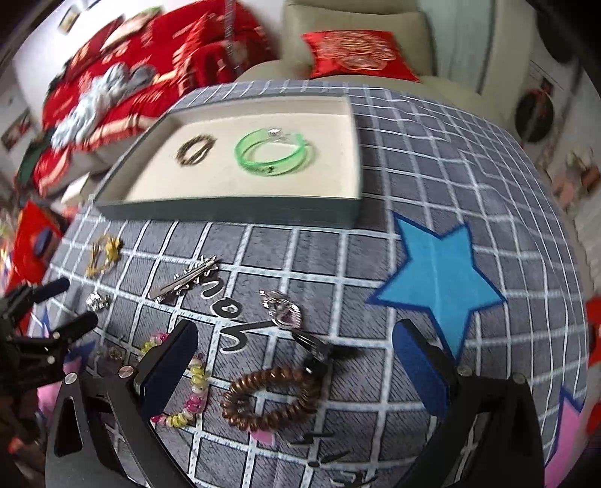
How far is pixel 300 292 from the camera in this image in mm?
160

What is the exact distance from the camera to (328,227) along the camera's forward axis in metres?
0.18

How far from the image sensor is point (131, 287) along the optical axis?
17.0 cm

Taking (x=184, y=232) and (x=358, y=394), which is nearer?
(x=358, y=394)

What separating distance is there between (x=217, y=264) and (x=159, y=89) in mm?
1185

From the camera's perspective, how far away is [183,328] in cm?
9.1

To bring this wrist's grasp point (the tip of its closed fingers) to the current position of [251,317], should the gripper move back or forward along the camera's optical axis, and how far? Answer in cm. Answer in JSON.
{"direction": "forward", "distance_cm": 2.4}

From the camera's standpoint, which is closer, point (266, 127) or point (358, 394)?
point (358, 394)

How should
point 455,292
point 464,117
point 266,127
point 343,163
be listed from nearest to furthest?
1. point 455,292
2. point 343,163
3. point 266,127
4. point 464,117

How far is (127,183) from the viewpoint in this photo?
0.24 metres

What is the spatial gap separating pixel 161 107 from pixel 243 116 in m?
0.83

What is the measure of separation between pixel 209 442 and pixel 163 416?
38 mm

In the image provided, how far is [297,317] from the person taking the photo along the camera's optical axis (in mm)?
151

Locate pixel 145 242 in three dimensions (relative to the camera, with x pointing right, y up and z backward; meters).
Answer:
(-0.147, 0.014, -0.194)

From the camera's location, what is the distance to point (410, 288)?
0.15 meters

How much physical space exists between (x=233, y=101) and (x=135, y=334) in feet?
1.05

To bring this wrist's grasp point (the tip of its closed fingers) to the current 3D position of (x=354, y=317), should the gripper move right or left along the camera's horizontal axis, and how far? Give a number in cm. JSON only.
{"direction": "right", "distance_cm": 3.9}

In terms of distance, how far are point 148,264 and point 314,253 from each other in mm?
149

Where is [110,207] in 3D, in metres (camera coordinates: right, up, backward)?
(-0.201, 0.054, -0.190)

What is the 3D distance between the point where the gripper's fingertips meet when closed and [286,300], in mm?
29

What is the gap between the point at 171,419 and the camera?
0.11 meters

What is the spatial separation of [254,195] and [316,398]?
14.1 cm

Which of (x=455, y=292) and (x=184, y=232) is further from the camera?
(x=184, y=232)

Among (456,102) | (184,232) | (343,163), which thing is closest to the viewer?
(184,232)

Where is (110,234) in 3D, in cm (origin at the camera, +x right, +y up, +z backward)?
(-21.4, 2.5, -20.7)

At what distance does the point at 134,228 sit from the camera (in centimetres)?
20.6

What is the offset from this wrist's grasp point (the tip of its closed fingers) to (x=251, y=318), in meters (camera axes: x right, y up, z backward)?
(-0.031, -0.006, -0.024)
